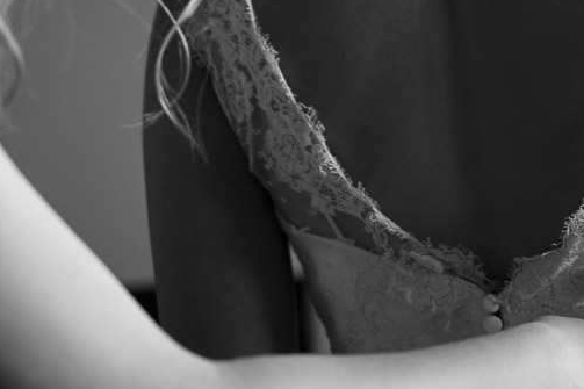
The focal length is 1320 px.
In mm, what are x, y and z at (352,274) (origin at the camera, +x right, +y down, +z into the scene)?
(57, 75, 1253)

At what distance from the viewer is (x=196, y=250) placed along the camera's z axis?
51.9 inches

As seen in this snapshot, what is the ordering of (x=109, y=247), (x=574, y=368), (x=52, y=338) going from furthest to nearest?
(x=109, y=247) > (x=574, y=368) > (x=52, y=338)

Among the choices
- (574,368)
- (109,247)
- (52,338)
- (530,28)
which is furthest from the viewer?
(109,247)

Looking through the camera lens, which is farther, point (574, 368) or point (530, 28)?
point (530, 28)

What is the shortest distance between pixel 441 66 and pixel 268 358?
1.67 ft

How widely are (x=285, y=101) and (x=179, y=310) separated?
254mm

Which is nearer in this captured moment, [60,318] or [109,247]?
[60,318]

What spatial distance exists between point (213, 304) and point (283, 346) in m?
0.08

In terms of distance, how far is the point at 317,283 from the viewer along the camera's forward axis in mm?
1313

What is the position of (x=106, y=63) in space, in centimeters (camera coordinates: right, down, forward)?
(-42, -30, 302)

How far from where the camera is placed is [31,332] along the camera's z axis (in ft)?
2.04

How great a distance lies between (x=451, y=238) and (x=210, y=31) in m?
0.30

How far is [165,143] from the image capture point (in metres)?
1.32

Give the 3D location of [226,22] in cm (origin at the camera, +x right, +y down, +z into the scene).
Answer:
(-6, -16, 125)

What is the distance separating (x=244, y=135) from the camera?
127cm

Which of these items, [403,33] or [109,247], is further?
[109,247]

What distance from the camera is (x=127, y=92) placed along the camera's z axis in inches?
119

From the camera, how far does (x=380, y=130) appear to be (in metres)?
1.17

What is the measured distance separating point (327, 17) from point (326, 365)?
546 millimetres

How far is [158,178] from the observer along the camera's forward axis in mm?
1331

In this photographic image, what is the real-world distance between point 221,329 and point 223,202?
0.12m

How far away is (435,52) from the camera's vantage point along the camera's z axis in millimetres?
1134
